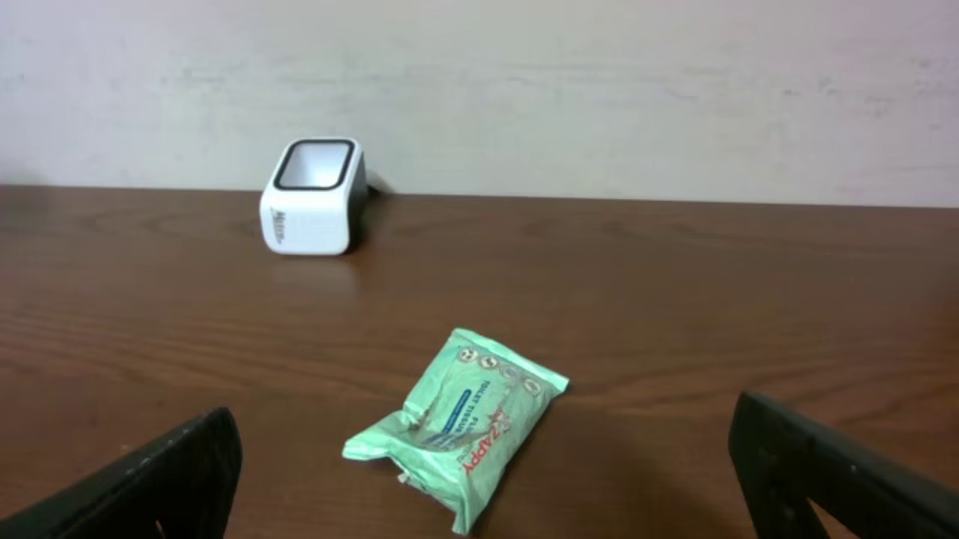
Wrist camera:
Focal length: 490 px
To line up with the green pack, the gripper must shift left.
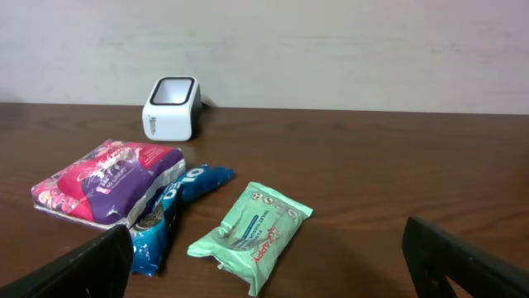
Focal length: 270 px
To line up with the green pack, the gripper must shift left.
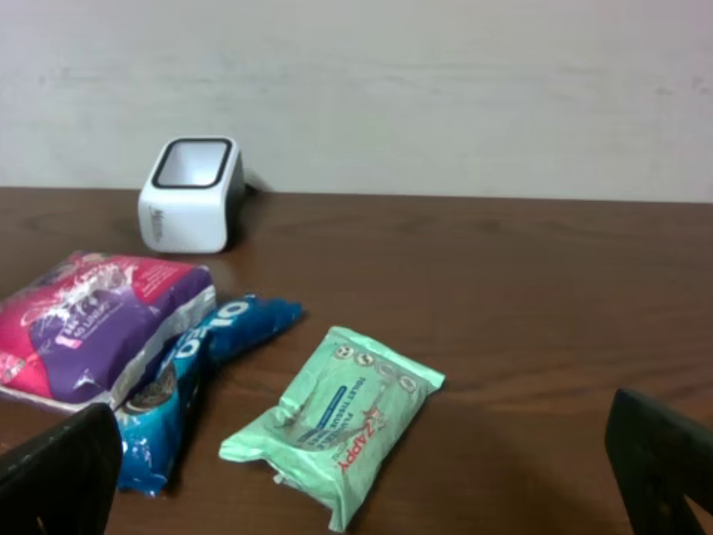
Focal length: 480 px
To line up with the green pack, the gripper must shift left.
